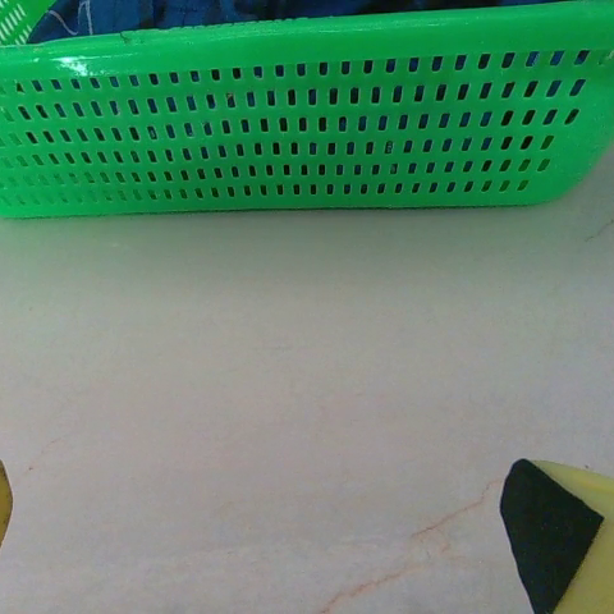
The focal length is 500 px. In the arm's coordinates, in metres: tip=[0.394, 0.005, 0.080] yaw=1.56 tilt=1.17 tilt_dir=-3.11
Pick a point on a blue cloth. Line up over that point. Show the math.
Blue cloth: at (72, 18)
Spot straight below the gripper: (277, 570)
Gap right in the image ≈ -0.106 m
Gap up in the image ≈ 0.269 m
Image right, in the arm's axes = (cos(yaw), sin(yaw)) = (cos(1.56), sin(1.56)) = (0.011, 1.000)
Image up, in the arm's axes = (-sin(yaw), cos(yaw)) = (-1.000, 0.011)
Move = gap right × image right + gap up × image up = -0.106 × (0.011, 1.000) + 0.269 × (-1.000, 0.011) = (-0.270, -0.103) m
New position = tip + move = (0.394, 0.005) + (-0.270, -0.103) = (0.124, -0.098) m
Distance to move = √((-0.270)² + (-0.103)²) = 0.289 m
Already lined up (within 0.02 m)? 0.289 ≥ 0.02, so no
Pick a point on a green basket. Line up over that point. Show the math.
Green basket: at (467, 108)
Spot straight below the gripper: (277, 570)
Gap right in the image ≈ 0.074 m
Gap up in the image ≈ 0.133 m
Image right, in the arm's axes = (cos(yaw), sin(yaw)) = (cos(1.56), sin(1.56)) = (0.011, 1.000)
Image up, in the arm's axes = (-sin(yaw), cos(yaw)) = (-1.000, 0.011)
Move = gap right × image right + gap up × image up = 0.074 × (0.011, 1.000) + 0.133 × (-1.000, 0.011) = (-0.132, 0.075) m
New position = tip + move = (0.394, 0.005) + (-0.132, 0.075) = (0.262, 0.080) m
Distance to move = √((-0.132)² + 0.075²) = 0.152 m
Already lined up (within 0.02 m)? 0.152 ≥ 0.02, so no
